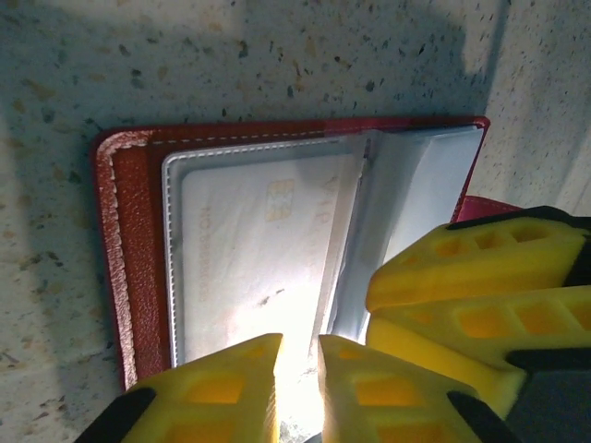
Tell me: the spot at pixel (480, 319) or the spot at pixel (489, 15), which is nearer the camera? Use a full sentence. Between the spot at pixel (489, 15) and the spot at pixel (480, 319), the nearer to the camera turns out to be the spot at pixel (480, 319).
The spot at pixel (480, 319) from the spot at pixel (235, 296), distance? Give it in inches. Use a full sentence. The spot at pixel (235, 296) lies at a distance from the spot at pixel (480, 319) of about 3 inches.
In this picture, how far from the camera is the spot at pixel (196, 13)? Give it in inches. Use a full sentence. The distance between the lens and the spot at pixel (196, 13) is 3 inches.
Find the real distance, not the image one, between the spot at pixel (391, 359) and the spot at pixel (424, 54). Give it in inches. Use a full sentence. Measured in 3D, the distance from the spot at pixel (391, 359) to the spot at pixel (424, 54) is 4 inches.
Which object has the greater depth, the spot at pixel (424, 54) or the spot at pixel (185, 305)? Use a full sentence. Of the spot at pixel (424, 54) and the spot at pixel (185, 305), the one with the larger depth is the spot at pixel (424, 54).
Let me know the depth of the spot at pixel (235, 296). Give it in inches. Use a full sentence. The camera sees the spot at pixel (235, 296) at a depth of 4 inches.
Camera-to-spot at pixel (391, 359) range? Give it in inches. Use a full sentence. The distance from the camera to the spot at pixel (391, 359) is 3 inches.
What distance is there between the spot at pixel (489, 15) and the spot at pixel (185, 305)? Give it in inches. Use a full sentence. Measured in 3D, the distance from the spot at pixel (489, 15) to the spot at pixel (185, 305) is 6 inches.
